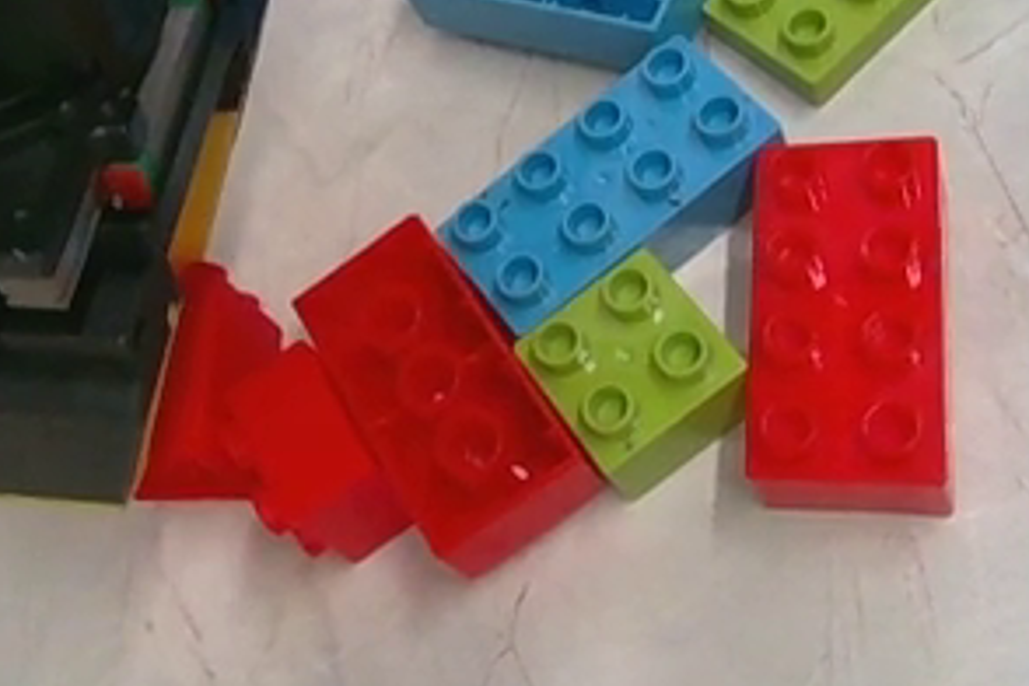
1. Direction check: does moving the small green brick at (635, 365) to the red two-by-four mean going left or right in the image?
Right.
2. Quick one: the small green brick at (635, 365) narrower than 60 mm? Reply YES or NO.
YES.
